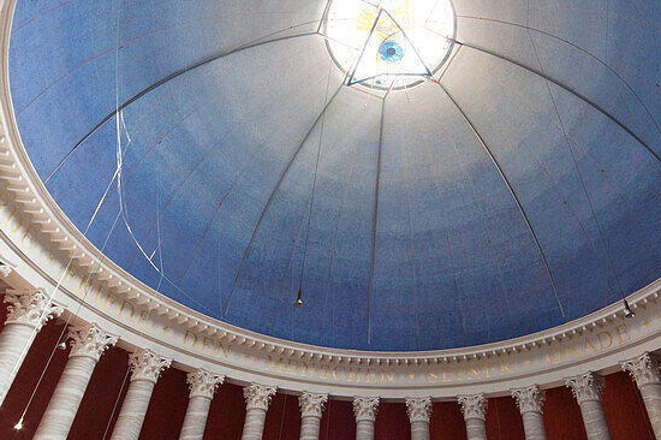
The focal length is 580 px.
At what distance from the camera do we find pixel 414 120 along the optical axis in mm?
23223

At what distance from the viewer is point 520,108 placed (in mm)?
21466

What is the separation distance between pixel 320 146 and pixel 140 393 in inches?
436

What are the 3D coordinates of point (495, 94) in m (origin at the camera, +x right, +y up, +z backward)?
(6.38, 4.80, -21.74)

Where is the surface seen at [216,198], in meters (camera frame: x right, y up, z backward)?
(-4.23, 0.80, -22.44)

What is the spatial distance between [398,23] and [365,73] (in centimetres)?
231

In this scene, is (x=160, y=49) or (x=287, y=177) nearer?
(x=160, y=49)

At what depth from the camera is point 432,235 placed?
2433cm

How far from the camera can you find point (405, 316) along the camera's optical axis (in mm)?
24804

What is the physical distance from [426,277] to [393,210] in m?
3.17

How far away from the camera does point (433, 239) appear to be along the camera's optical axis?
2433 centimetres

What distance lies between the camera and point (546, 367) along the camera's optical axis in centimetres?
2044

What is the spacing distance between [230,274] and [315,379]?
5.22 m

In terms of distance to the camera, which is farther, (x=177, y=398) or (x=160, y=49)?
(x=177, y=398)

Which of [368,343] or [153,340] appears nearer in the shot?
[153,340]

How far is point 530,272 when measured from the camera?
22.9 meters

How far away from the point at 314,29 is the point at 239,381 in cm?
1319

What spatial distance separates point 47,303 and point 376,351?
12485 mm

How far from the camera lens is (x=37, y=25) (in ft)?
50.0

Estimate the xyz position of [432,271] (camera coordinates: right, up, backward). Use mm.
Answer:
(4408, -2178, -24506)

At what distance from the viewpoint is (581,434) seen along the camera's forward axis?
2099cm
